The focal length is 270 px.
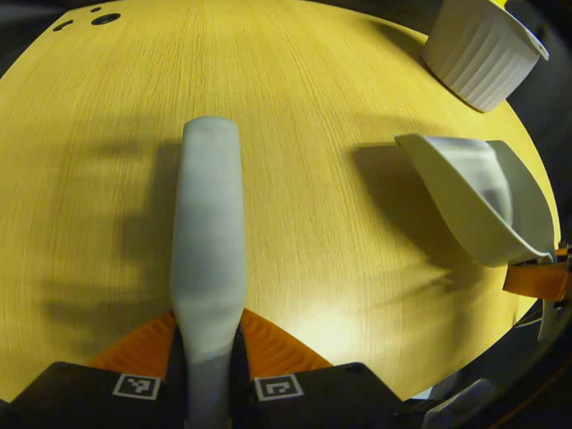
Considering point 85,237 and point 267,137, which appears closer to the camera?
point 85,237

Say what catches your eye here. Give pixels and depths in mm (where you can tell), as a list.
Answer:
- wooden desktop (74,180): 153 mm
- small broom (210,221): 118 mm
- grey dustpan (480,200)
- bin (480,49)

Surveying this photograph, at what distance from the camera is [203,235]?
0.376ft

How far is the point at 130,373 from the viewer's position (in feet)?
0.228

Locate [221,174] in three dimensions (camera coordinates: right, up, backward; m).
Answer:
(-0.033, 0.023, -0.130)

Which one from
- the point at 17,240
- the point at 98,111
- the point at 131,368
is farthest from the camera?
the point at 98,111

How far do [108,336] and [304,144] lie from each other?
222 mm

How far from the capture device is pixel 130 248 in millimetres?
150

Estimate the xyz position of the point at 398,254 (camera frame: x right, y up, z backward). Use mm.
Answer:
(94, -38, -200)

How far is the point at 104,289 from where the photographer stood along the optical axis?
135 millimetres

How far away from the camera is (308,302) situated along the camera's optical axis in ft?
0.557

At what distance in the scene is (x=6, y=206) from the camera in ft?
0.410

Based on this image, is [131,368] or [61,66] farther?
[61,66]

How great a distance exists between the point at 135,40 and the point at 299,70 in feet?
0.726

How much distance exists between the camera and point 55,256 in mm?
130

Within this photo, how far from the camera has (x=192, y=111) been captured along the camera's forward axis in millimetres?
202

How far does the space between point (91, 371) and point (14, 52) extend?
0.667 meters

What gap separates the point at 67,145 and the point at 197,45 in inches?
8.20
